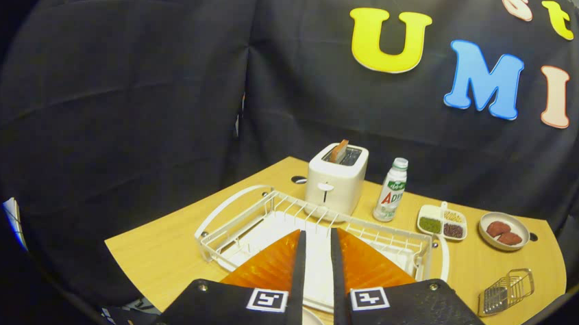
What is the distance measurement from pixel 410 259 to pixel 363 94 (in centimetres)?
69.7

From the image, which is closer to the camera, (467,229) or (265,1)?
(467,229)

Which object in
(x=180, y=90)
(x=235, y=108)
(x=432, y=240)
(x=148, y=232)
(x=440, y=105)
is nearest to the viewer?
(x=432, y=240)

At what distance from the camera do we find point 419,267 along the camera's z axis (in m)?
0.366

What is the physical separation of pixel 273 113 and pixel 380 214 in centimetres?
69.9

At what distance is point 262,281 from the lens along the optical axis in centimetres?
8.9

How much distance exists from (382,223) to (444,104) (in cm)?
56.1

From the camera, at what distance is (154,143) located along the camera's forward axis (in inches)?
29.94

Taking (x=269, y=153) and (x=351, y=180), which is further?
(x=269, y=153)

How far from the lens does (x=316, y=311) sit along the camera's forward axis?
0.301m

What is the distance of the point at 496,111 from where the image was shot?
570mm

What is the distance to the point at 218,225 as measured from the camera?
20.38 inches

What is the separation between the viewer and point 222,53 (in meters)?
0.853

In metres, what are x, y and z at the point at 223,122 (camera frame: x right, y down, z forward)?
(-0.314, -0.207, 1.013)

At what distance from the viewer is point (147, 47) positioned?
1.890ft

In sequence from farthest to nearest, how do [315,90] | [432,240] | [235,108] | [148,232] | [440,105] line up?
[235,108], [315,90], [440,105], [148,232], [432,240]

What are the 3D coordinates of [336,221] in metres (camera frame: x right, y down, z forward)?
(0.113, 0.170, 0.534)

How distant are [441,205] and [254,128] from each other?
0.897 meters

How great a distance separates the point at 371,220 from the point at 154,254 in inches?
22.01

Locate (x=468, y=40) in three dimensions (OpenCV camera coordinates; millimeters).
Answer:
(684, -539, 532)

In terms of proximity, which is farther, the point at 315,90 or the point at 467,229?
the point at 315,90

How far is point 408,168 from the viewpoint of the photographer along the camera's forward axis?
81.4 centimetres

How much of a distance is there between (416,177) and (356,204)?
38.8 centimetres
